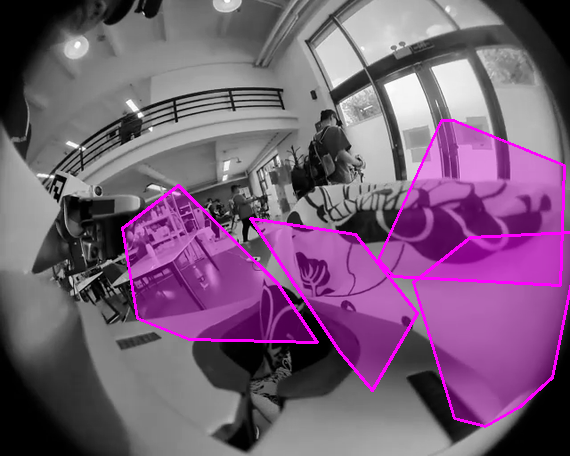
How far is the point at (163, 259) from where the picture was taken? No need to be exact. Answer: The depth is 79 cm.
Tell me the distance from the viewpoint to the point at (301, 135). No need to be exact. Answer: About 290 cm.
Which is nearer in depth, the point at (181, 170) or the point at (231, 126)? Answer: That's the point at (231, 126).
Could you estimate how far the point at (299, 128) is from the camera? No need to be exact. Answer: The camera is 283 cm from the point at (299, 128).
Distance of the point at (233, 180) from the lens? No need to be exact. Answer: It's 568 cm away.
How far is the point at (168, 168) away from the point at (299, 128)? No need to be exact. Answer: Around 400 cm, point to point.
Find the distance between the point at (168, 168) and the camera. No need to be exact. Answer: Its depth is about 318 cm.
